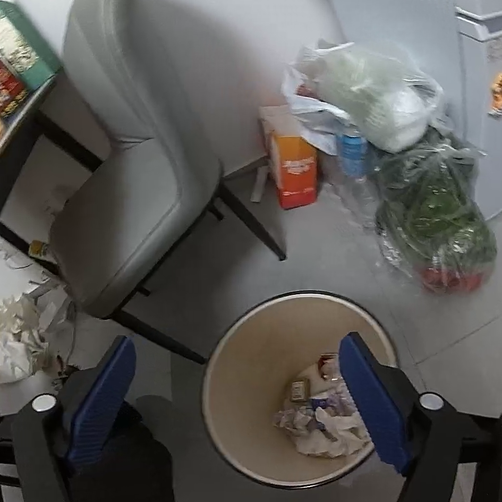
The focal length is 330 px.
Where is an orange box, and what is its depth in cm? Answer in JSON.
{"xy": [293, 158], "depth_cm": 85.9}
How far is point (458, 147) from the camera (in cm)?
48.3
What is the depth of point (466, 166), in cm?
50.8
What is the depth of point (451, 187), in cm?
52.3
